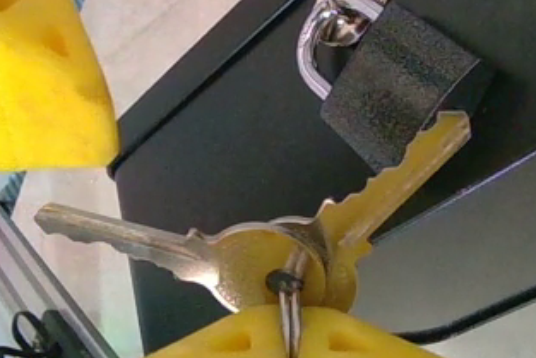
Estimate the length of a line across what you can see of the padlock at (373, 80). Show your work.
Real size ≈ 3.1 cm
Edges: (331, 126), (428, 22)
Size in pixels = sqrt((428 - 331)^2 + (126 - 22)^2) = 142 px
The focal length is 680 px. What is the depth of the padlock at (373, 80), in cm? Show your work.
Distance = focal length * real size / size in pixels = 680 * 3.1 / 142 = 14.8 cm
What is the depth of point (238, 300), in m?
0.10
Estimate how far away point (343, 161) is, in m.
0.16
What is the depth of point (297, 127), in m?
0.18
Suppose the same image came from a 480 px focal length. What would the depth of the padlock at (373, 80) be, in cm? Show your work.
Distance = focal length * real size / size in pixels = 480 * 3.1 / 142 = 10.5 cm
